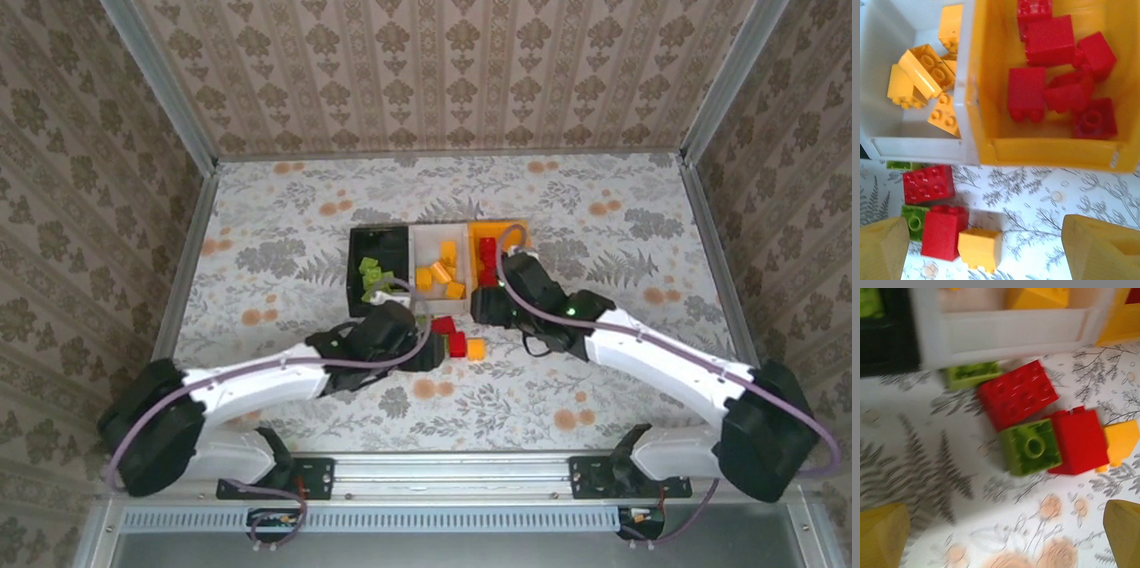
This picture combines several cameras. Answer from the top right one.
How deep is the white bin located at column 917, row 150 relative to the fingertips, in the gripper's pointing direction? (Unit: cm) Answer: 12.1
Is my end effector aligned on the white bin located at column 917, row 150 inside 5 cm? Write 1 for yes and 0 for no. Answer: 0
